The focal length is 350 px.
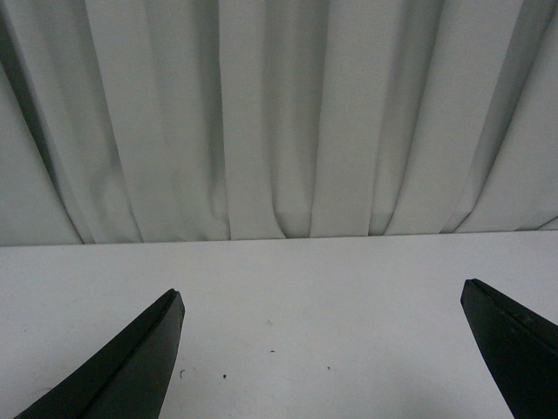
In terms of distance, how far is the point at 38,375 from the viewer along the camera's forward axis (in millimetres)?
365

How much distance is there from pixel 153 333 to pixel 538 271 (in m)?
0.588

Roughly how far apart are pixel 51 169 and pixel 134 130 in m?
0.155

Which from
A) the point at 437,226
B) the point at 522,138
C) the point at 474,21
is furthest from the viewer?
the point at 437,226

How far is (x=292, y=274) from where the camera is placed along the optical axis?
1.652 feet

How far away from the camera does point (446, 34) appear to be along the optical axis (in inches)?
15.03

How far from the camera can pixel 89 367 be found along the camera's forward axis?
0.074m

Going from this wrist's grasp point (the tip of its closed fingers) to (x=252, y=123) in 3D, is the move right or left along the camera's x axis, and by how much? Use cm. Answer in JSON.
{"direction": "left", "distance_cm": 4.2}

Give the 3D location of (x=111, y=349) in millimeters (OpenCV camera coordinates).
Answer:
(-38, 31, 78)

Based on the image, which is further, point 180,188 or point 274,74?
point 180,188

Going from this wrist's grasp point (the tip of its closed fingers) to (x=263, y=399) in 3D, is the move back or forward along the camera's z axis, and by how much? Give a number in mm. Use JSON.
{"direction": "forward", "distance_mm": 240}

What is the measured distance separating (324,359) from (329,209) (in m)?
0.230

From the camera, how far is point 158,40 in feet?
1.272

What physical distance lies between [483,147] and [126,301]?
533 millimetres

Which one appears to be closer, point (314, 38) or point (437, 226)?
point (314, 38)

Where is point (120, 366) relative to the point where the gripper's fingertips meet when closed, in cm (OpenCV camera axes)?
(-4.2, 1.1, -2.5)

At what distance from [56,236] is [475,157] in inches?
25.70

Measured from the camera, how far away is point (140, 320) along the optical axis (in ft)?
0.287

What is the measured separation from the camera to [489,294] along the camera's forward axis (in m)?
0.085

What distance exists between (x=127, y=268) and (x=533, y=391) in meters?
0.527

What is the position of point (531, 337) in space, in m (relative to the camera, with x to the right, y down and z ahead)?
(0.052, 0.025, 0.071)

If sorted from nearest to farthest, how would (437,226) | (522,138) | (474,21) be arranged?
1. (474,21)
2. (522,138)
3. (437,226)

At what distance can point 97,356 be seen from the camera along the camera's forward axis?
0.077 metres

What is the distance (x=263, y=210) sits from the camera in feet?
1.750

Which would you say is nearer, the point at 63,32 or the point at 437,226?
the point at 63,32

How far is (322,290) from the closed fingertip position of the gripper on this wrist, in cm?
38.8

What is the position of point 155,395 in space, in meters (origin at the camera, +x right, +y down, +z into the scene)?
(-0.031, 0.046, 0.087)
